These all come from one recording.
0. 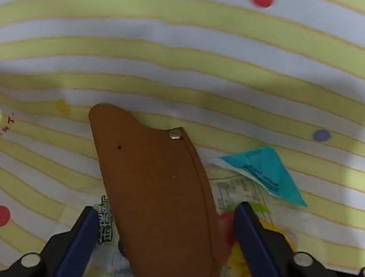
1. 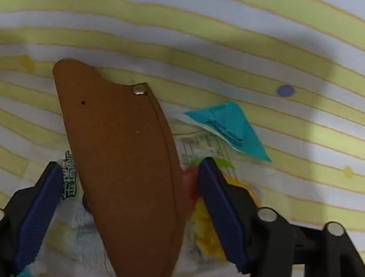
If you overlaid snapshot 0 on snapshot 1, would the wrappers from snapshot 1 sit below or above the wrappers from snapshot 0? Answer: Above.
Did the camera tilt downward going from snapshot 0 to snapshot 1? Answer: Yes.
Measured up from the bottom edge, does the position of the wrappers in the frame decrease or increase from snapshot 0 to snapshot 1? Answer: Increase.
